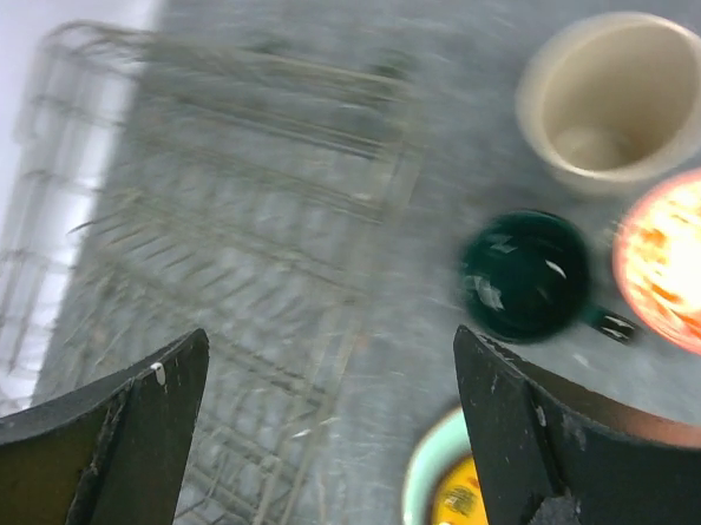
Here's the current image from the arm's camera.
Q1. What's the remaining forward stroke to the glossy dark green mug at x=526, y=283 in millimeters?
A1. 141 millimetres.

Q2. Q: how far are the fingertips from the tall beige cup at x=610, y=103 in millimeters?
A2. 283 millimetres.

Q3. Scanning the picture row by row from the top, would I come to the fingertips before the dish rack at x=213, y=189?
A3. No.

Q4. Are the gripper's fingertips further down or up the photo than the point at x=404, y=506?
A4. Up.

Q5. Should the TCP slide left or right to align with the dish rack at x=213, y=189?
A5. Left.

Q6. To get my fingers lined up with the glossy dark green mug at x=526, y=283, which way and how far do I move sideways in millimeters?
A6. 147 millimetres right.

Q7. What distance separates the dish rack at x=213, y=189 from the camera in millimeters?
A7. 519 millimetres.

